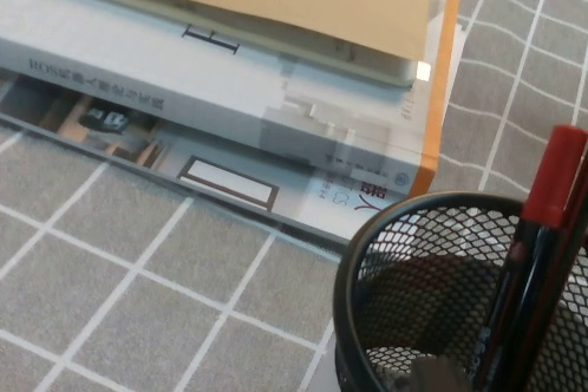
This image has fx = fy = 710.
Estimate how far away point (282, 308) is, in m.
0.279
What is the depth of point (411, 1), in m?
0.388
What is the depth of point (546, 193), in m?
0.184
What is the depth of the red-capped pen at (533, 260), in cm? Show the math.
True size ≈ 1.1 cm
Opposite edges: (509, 252), (551, 267)
Apparent size = sqrt((551 - 509)^2 + (267 - 252)^2) = 45 px
Depth = focal length * true size / apparent size = 710 * 1.1 / 45 = 17.4 cm
